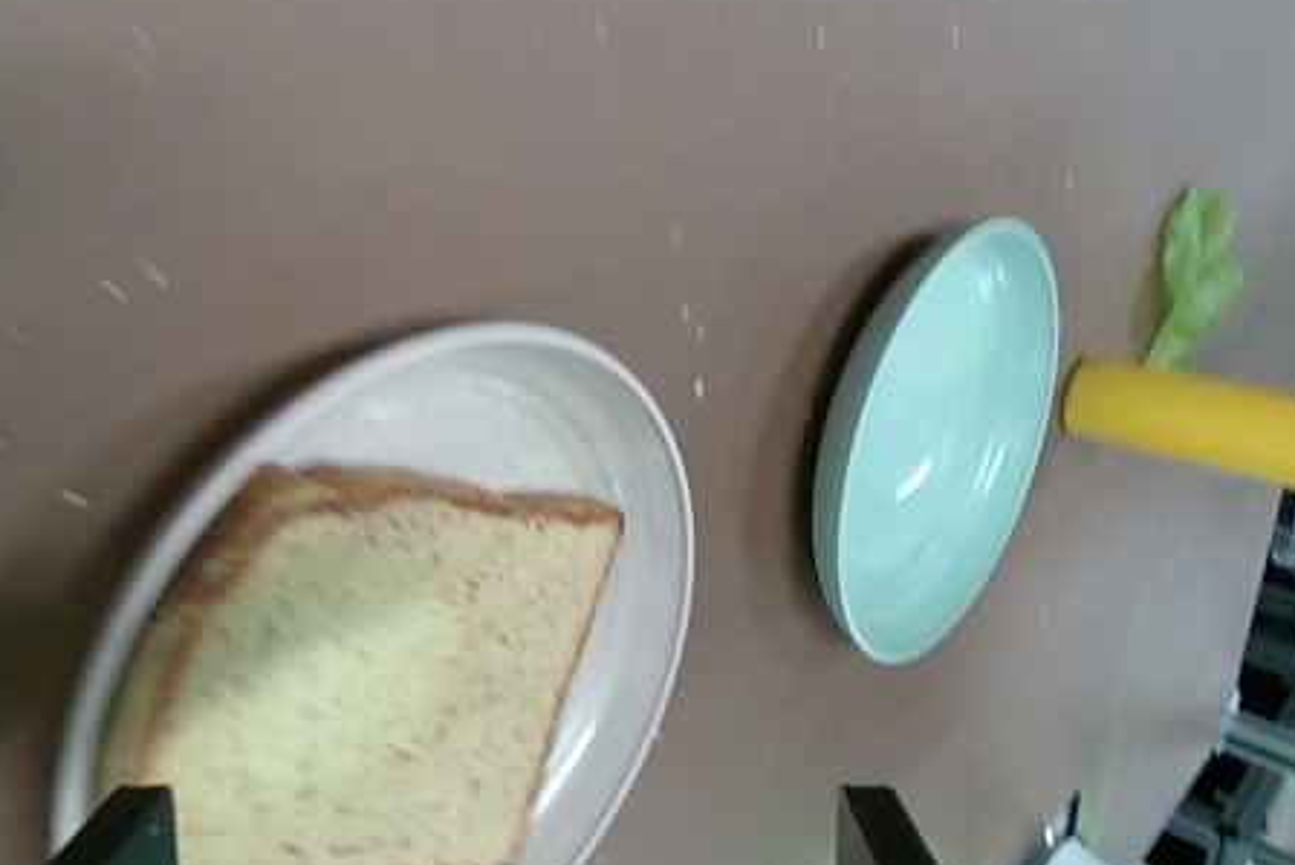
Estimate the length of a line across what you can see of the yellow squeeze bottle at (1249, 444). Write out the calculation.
Physical size ~ 4.7 cm
Edge pixels: (1243, 475), (1260, 392)
Size in the image = sqrt((1260 - 1243)**2 + (475 - 392)**2) = 85 px
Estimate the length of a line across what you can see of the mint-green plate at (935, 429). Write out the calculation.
Physical size ~ 19.6 cm
Edge pixels: (862, 648), (1005, 218)
Size in the image = sqrt((1005 - 862)**2 + (648 - 218)**2) = 453 px
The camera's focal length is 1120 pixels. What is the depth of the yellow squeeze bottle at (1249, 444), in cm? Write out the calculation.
Depth = focal length * physical size / size in the image = 1120 * 4.7 / 85 = 61.9 cm
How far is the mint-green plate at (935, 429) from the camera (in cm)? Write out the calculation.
Depth = focal length * physical size / size in the image = 1120 * 19.6 / 453 = 48.5 cm
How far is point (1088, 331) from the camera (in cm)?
66.4
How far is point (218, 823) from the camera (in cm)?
25.0
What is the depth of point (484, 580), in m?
0.289
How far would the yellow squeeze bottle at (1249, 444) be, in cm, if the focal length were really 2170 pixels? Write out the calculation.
Depth = focal length * physical size / size in the image = 2170 * 4.7 / 85 = 120.0 cm
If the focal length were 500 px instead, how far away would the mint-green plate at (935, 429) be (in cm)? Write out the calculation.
Depth = focal length * physical size / size in the image = 500 * 19.6 / 453 = 21.6 cm
